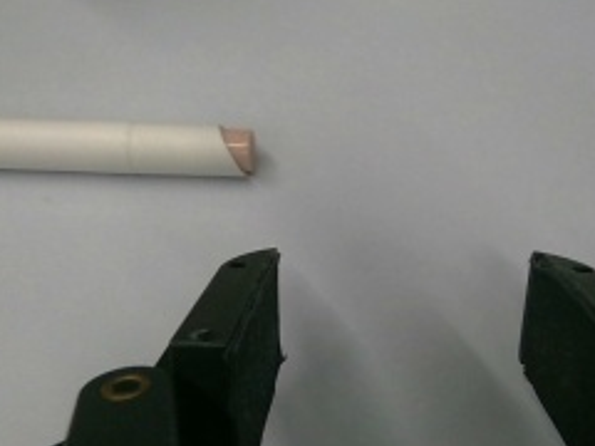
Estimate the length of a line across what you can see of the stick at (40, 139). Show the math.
Actual size ≈ 1.1 cm
Endpoints: (39, 169), (41, 122)
Apparent size = √((41 - 39)² + (169 - 122)²) = 47 px
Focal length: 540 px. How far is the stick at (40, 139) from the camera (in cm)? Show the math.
Distance from the camera = focal length × actual size / apparent size = 540 × 1.1 / 47 = 12.6 cm
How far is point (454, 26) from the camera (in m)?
0.16
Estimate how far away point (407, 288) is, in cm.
12.6
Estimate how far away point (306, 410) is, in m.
0.11
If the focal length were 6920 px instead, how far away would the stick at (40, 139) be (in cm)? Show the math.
Distance from the camera = focal length × actual size / apparent size = 6920 × 1.1 / 47 = 162.0 cm
